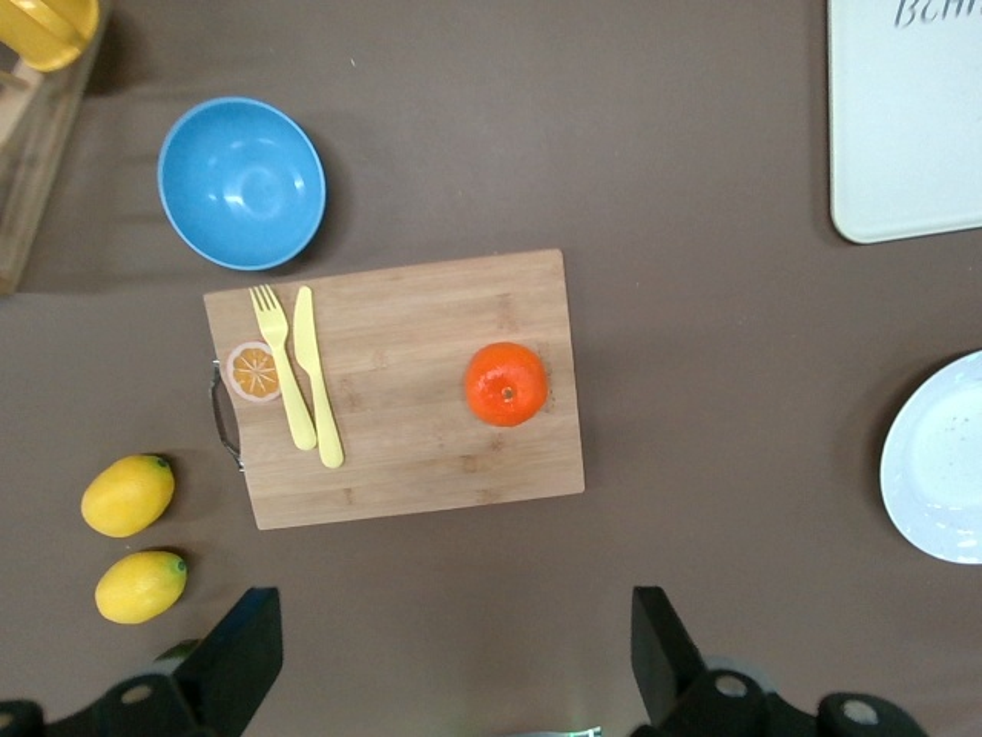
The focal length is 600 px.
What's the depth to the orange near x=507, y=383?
501 mm
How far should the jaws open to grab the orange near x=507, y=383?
71 mm
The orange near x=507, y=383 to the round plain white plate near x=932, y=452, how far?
441 mm
